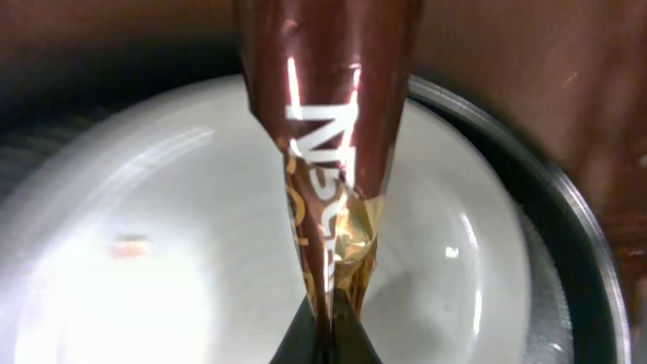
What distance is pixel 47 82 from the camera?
10.2 centimetres

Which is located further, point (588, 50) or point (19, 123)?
point (588, 50)

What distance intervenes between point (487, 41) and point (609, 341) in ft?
0.548

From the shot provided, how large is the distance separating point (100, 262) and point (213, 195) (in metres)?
0.041

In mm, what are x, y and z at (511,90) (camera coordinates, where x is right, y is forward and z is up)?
(80, 150, 39)

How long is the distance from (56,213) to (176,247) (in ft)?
0.115

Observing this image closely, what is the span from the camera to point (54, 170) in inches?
4.13

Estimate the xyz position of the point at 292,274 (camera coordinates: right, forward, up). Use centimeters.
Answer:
(-1.1, 13.2, -3.4)

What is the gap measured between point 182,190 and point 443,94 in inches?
3.98

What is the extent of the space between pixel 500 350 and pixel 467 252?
0.056 m

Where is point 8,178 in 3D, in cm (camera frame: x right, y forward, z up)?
(-9.2, 10.4, 0.1)

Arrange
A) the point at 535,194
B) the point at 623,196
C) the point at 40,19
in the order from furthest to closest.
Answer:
the point at 623,196, the point at 535,194, the point at 40,19

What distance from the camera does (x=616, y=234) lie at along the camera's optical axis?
18.1 centimetres

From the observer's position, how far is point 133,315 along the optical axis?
0.120m

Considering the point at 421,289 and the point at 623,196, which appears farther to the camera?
the point at 623,196

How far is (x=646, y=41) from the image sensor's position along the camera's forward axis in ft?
0.543

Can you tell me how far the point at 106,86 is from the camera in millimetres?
106

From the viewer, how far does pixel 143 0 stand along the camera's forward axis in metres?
0.108

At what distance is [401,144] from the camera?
130 mm

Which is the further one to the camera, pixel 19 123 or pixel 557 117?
pixel 557 117

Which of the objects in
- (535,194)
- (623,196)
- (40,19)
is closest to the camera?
(40,19)

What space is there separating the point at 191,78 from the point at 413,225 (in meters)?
0.096

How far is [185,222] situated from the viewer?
0.390ft
